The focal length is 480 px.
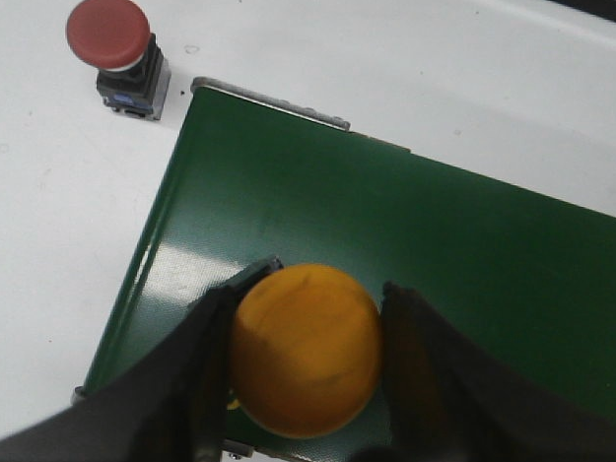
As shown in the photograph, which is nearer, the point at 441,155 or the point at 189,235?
the point at 189,235

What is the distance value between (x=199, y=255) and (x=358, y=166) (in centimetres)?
8.8

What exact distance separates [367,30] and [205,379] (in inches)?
11.80

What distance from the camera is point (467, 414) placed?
0.064 meters

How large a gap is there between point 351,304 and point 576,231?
18.6 cm

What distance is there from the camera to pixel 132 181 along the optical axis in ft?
0.967

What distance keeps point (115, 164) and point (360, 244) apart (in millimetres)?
162

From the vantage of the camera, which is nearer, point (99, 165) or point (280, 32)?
point (99, 165)

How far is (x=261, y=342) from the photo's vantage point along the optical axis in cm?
10.4

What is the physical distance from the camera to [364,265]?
233 millimetres

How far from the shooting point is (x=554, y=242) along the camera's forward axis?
9.64 inches

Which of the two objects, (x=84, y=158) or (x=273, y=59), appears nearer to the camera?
(x=84, y=158)

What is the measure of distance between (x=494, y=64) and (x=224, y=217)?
226 mm

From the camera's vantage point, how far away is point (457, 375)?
0.074m

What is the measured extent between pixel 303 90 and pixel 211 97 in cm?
9.5

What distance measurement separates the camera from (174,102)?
30.5cm

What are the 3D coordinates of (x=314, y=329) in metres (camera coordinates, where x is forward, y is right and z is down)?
(0.105, 0.001, 0.021)

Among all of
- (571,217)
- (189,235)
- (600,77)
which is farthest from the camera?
(600,77)

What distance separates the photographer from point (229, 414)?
0.695 feet

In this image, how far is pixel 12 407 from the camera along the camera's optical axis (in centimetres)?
27.0

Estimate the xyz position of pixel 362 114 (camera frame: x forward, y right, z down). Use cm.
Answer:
(31.8, 3.6, -7.7)

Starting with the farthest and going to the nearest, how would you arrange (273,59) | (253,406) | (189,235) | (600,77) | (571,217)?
1. (600,77)
2. (273,59)
3. (571,217)
4. (189,235)
5. (253,406)

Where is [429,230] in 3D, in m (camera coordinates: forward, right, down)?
(0.239, 0.060, -0.001)
